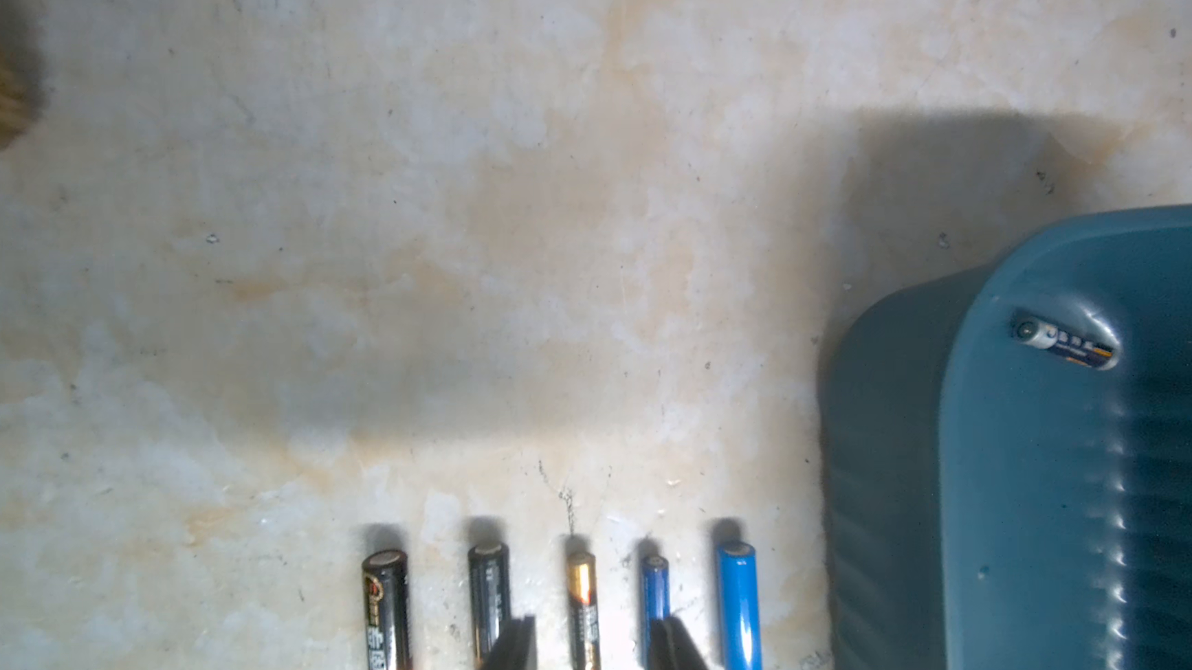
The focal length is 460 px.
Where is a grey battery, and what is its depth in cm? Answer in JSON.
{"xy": [1035, 332], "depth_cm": 18.1}
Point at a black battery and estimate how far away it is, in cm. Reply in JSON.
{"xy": [490, 558], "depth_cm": 15.1}
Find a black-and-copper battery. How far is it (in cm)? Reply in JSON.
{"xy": [389, 563], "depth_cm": 14.7}
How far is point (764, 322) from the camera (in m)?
0.175
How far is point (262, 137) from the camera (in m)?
0.147
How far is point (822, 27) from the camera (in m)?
0.174
